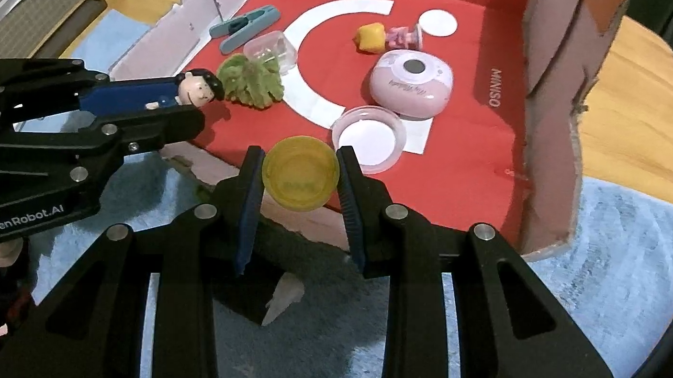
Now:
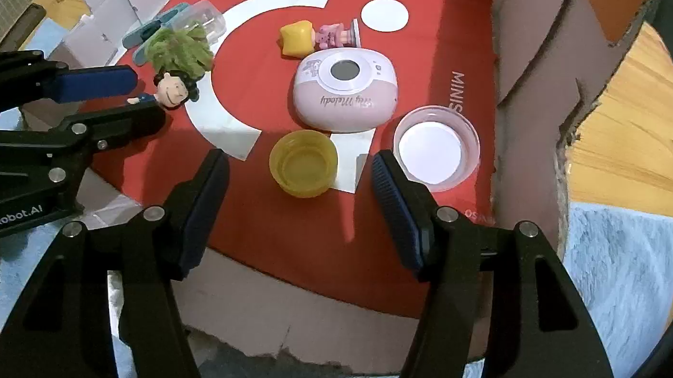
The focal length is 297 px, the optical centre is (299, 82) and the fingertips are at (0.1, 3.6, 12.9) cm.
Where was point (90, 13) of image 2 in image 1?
[181, 3]
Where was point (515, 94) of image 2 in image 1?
[540, 87]
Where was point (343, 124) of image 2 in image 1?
[411, 107]
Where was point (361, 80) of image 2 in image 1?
[426, 74]
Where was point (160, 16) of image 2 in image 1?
[246, 14]
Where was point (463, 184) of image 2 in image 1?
[502, 153]
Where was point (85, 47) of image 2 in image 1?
[175, 32]
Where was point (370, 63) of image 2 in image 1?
[433, 61]
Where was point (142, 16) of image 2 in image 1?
[224, 13]
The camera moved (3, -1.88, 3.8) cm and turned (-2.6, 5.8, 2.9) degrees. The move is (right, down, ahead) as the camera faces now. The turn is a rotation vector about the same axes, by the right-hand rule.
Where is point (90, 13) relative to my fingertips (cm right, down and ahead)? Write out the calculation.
In image 1: (181, 3)
Lens distortion: too large to triangulate
Depth ≈ 17.7 cm
Right of the camera ≈ -15.5 cm
Down from the camera ≈ -5.2 cm
Offset = (right, down, depth) − fingertips = (-15.5, -5.2, 17.7) − (0.1, 3.6, 12.9) = (-15.6, -8.8, 4.8) cm
Would closing now pinch that exact spot? no
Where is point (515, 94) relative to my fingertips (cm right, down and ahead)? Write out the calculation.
In image 1: (540, 87)
Lens distortion: too large to triangulate
Depth ≈ 12.9 cm
Right of the camera ≈ 11.7 cm
Down from the camera ≈ 0.6 cm
Offset = (right, down, depth) − fingertips = (11.7, 0.6, 12.9) − (0.1, 3.6, 12.9) = (11.6, -3.0, 0.0) cm
Would closing now pinch that exact spot? no
